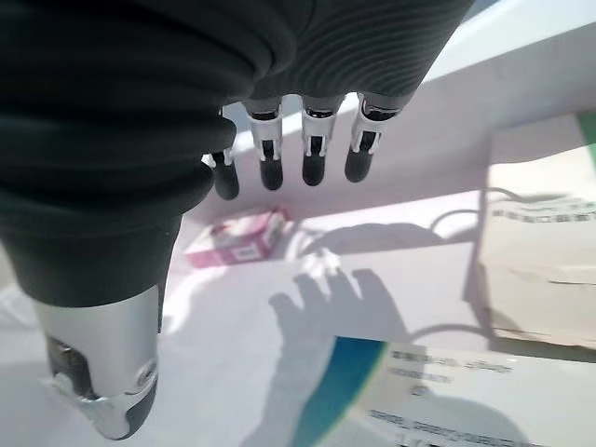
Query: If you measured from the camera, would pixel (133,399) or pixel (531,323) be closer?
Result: pixel (133,399)
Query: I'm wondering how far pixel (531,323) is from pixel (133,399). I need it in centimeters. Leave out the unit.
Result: 16.3
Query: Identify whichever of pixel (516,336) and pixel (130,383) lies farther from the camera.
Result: pixel (516,336)
